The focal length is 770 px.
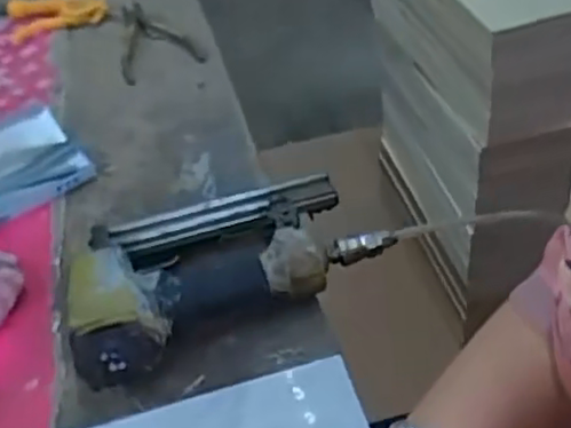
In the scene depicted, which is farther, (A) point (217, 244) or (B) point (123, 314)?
(A) point (217, 244)

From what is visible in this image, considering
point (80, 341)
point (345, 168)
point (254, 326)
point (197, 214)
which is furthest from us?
point (345, 168)

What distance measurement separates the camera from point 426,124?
2.749ft

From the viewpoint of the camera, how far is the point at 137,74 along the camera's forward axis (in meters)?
0.895

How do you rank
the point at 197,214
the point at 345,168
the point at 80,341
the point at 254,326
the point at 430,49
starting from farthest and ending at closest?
the point at 345,168
the point at 430,49
the point at 197,214
the point at 254,326
the point at 80,341

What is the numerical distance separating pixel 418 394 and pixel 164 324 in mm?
600

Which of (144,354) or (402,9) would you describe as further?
(402,9)

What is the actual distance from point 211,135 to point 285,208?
0.170m

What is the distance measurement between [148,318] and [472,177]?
13.14 inches

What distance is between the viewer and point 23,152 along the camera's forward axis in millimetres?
791

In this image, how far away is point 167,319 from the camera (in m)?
0.564

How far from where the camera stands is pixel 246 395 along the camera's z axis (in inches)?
21.34

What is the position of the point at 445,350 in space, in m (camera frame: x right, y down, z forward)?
(0.222, 0.190, 1.065)

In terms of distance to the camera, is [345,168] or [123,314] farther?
[345,168]

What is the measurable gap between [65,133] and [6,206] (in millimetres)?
118

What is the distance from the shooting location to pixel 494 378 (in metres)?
0.375

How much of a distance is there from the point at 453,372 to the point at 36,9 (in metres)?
0.826

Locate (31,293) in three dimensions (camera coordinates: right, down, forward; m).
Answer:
(-0.217, 0.068, 0.663)

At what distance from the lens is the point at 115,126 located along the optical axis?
829 mm

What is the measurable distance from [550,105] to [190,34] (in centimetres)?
44.9

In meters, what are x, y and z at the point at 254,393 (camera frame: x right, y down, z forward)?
(-0.022, 0.126, 0.543)

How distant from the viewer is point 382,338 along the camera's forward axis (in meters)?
1.061

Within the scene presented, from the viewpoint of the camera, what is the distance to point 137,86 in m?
0.879
